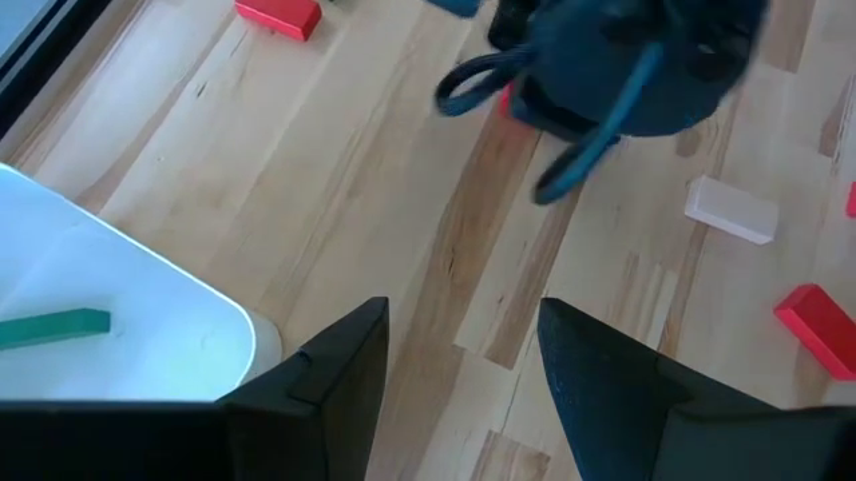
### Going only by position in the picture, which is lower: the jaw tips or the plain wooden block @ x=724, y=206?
the jaw tips

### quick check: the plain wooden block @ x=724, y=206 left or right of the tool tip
right

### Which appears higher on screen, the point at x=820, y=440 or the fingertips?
the fingertips

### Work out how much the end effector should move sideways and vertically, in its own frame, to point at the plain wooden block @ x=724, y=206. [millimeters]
204 mm to the right; 26 mm down

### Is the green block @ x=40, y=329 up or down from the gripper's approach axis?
down

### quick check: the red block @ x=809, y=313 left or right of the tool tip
right

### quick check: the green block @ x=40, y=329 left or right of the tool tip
left

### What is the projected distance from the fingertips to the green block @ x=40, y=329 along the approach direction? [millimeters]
133 mm

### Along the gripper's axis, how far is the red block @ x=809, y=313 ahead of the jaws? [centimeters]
16.7 cm

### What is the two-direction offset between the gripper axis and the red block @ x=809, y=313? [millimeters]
251 mm to the right; 91 mm down

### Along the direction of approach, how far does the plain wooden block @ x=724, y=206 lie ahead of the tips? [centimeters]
20.9 cm

